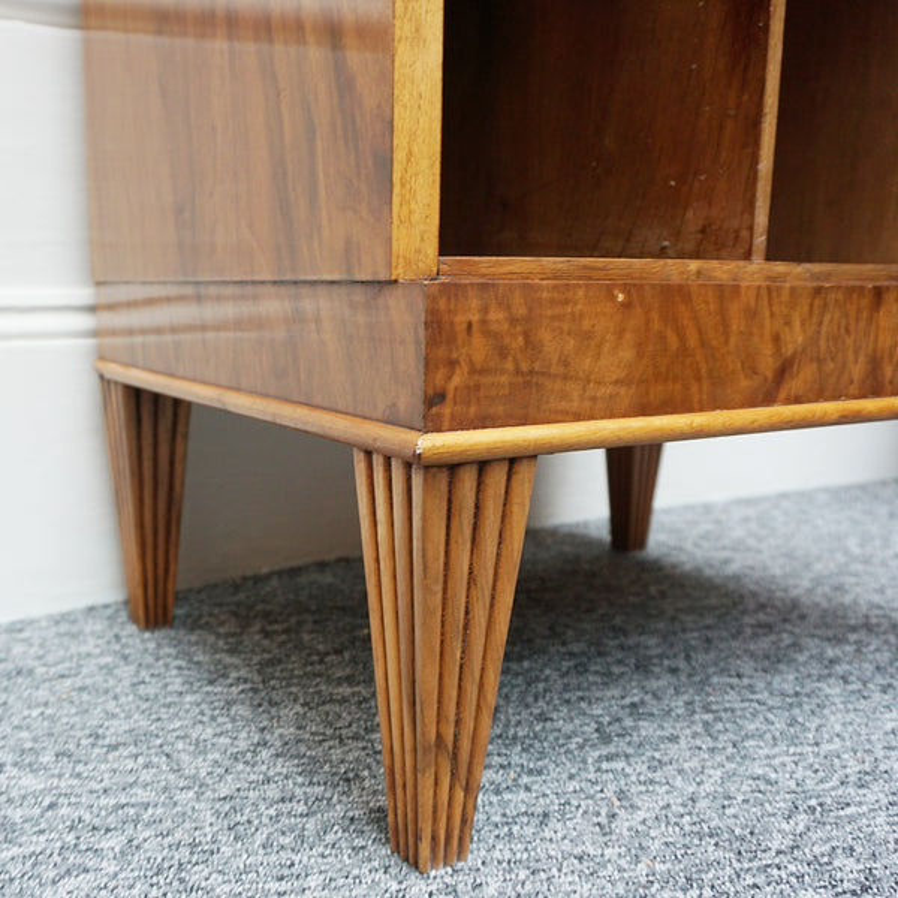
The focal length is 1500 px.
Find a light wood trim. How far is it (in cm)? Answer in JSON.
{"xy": [271, 410], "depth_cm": 77.4}
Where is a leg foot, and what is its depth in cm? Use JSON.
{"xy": [439, 633], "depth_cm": 70.7}
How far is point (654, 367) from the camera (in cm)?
72.4
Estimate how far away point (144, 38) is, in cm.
90.6
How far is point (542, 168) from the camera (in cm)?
97.8
